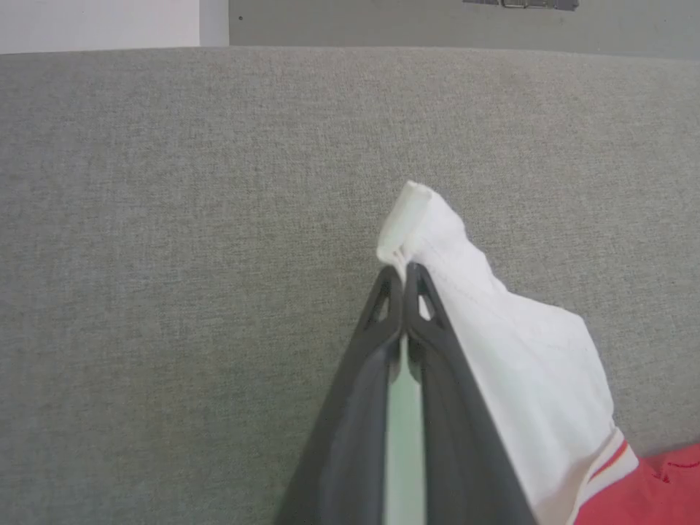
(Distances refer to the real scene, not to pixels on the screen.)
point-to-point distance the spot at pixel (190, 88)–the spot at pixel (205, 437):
0.153 m
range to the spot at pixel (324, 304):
0.155 m
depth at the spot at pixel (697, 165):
0.190 m
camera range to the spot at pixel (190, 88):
0.172 m
